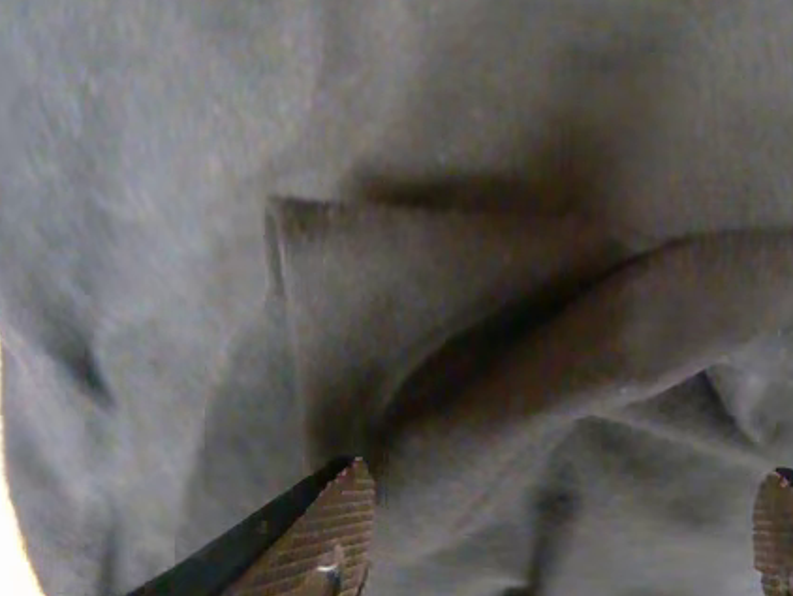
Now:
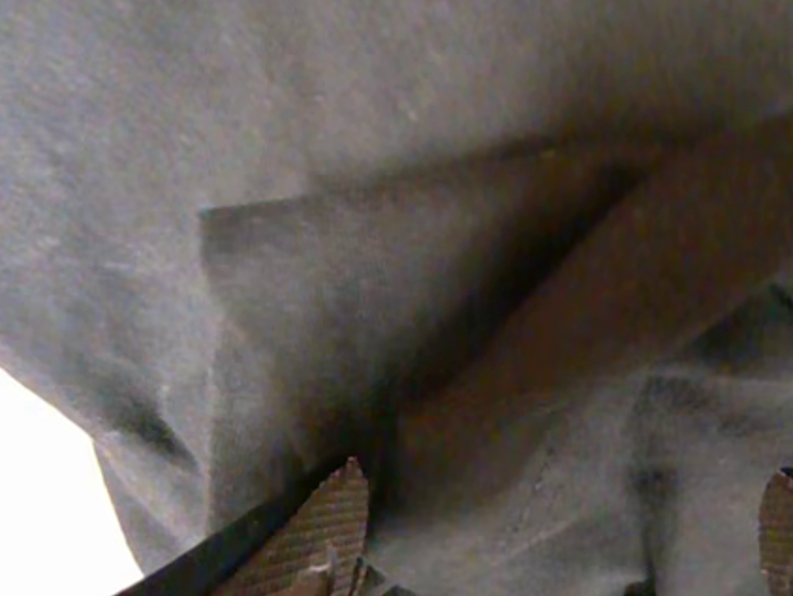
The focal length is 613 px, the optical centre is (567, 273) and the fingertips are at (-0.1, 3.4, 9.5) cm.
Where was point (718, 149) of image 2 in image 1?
[705, 253]
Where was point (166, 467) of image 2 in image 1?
[82, 402]
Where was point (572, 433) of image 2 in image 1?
[526, 452]
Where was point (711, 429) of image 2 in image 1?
[614, 469]
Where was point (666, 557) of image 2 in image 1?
[552, 568]
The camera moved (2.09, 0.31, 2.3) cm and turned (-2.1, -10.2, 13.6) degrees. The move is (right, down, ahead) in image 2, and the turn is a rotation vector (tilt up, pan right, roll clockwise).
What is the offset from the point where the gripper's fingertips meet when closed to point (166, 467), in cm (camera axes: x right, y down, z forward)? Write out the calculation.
Match in image 1: (82, 402)
Lens distortion: small
Corrected for the turn = (82, 402) rotated by (2.1, 10.2, -13.6) degrees = (276, 452)
Disparity in x = 276 - 166 = 110 px
Pixels from centre = 276 - 567 = -291 px
Depth = (focal length × move right - pixels from centre × move ahead) / disparity = (613 × 2.09 - (-291) × 2.3) / 110 = (1281.17 - (-669.3)) / 110 = 1950.47 / 110 = 17.7 cm
Right of the camera ≈ -11.7 cm
Down from the camera ≈ 5.7 cm
Offset = (right, down, depth) - fingertips = (-11.7, 5.7, 17.7) - (-0.1, 3.4, 9.5) = (-11.6, 2.3, 8.2) cm
Is that point where the fingertips would close? no
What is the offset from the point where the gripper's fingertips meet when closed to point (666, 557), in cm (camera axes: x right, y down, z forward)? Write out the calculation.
Match in image 1: (552, 568)
Lens distortion: small
Corrected for the turn = (552, 568) rotated by (2.1, 10.2, -13.6) degrees = (728, 529)
Disparity in x = 728 - 666 = 62 px
Pixels from centre = 728 - 567 = 161 px
Depth = (focal length × move right - pixels from centre × move ahead) / disparity = (613 × 2.09 - 161 × 2.3) / 62 = (1281.17 - 370.3) / 62 = 910.87 / 62 = 14.7 cm
Right of the camera = (x - centre x) × depth / focal length = (666 - 567) × 14.7 / 613 = 2.4 cm
Down from the camera = (y - centre y) × depth / focal length = (557 - 273) × 14.7 / 613 = 6.8 cm
Offset = (right, down, depth) - fingertips = (2.4, 6.8, 14.7) - (-0.1, 3.4, 9.5) = (2.5, 3.4, 5.2) cm
Is that point where the fingertips would close? no
